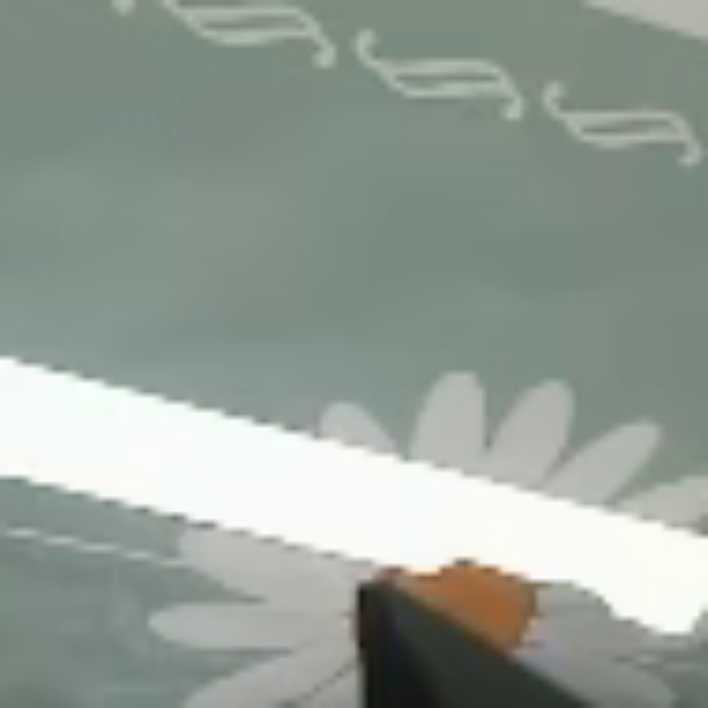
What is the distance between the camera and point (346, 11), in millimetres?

The depth is 291 millimetres.

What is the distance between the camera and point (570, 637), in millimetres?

The depth is 386 millimetres.

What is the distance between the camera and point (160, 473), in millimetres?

The depth is 341 millimetres.

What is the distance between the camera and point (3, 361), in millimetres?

The depth is 319 millimetres.

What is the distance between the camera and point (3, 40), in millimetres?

The depth is 282 millimetres.

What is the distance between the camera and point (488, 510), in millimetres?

The depth is 361 millimetres.

